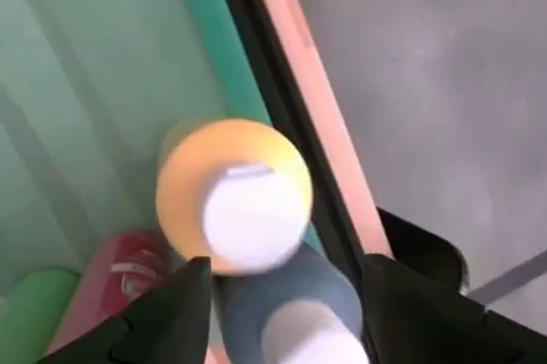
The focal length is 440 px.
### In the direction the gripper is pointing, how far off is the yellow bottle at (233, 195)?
2.2 cm.

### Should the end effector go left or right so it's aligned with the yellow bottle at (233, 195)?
Left.

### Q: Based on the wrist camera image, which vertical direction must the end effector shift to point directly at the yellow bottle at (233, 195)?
Up.

